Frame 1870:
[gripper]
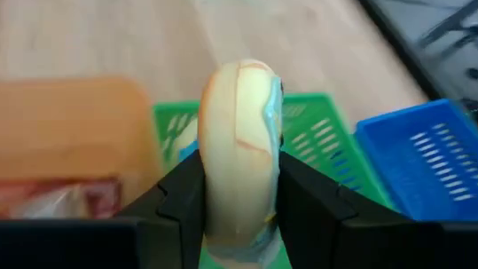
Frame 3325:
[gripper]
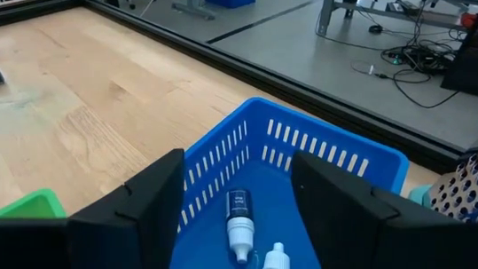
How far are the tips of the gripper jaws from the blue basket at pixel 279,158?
13.3 centimeters.
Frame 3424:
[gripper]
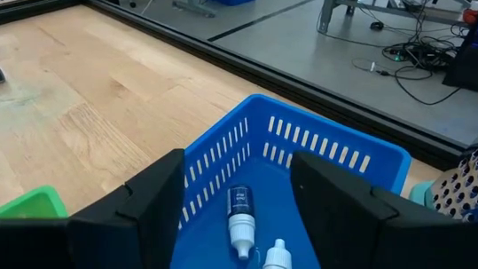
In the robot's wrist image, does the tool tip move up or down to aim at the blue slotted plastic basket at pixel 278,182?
Down.
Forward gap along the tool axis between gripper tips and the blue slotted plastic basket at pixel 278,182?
9.7 centimeters.
